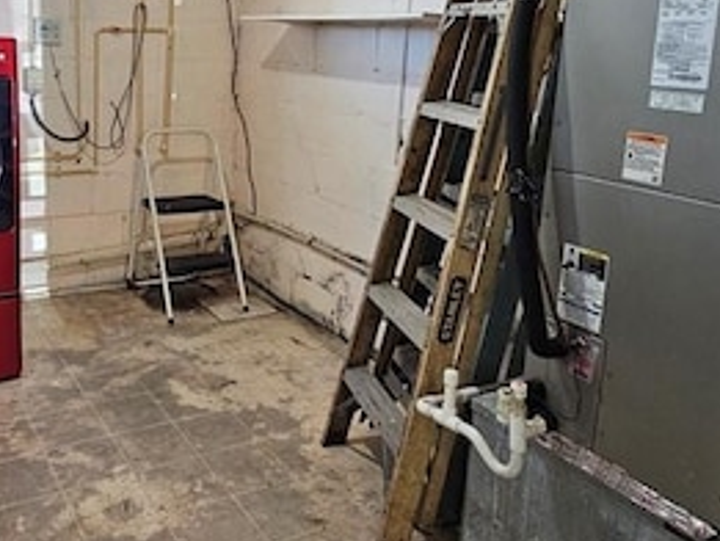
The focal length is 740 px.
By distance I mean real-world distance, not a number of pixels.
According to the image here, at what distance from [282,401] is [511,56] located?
1.64m

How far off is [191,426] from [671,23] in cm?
194

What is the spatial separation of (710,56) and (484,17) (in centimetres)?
86

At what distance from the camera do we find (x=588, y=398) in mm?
1787

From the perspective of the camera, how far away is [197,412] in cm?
275

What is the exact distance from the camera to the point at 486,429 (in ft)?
6.41

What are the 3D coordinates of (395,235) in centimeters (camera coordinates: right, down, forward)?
(9, -12, 240)

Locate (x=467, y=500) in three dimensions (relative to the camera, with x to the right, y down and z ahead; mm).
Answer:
(242, 564, 2083)

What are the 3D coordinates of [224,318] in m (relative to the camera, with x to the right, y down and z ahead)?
(-0.68, 0.22, 3.62)

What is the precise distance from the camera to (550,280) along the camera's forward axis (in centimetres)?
180

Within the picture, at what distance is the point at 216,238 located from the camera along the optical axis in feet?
13.7

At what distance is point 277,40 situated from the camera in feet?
12.1

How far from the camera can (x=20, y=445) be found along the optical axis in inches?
94.5

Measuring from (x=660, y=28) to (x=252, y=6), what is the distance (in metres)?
2.77

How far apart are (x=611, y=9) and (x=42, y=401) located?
2272 mm

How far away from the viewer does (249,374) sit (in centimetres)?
309

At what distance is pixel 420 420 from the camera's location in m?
2.09
